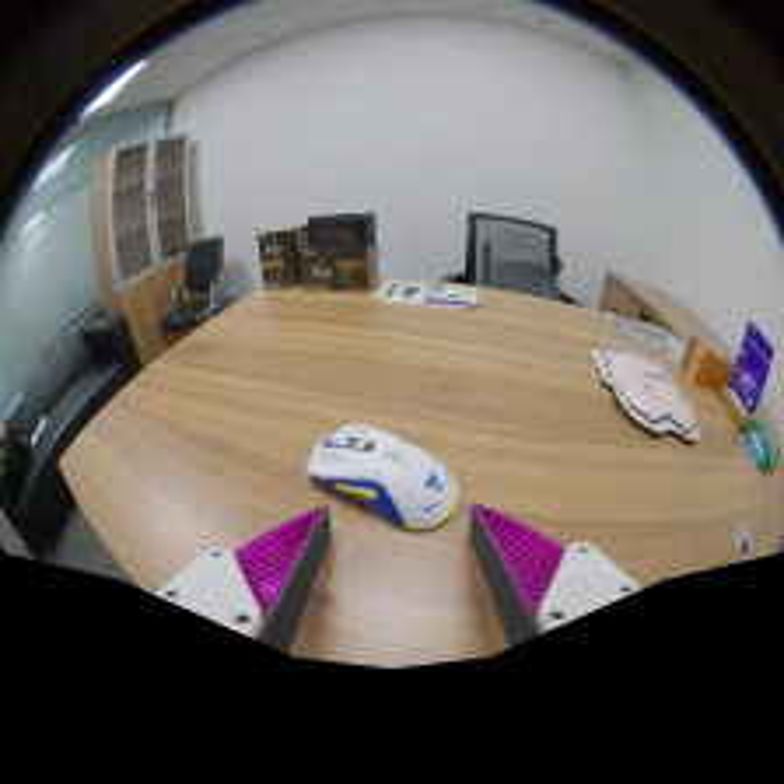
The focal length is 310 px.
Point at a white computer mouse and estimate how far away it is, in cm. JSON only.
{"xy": [383, 470], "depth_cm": 20.8}
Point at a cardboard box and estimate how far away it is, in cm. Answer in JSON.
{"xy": [351, 267], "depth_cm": 58.9}
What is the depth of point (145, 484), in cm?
21.7
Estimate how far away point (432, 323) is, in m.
0.484
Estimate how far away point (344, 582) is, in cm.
17.2
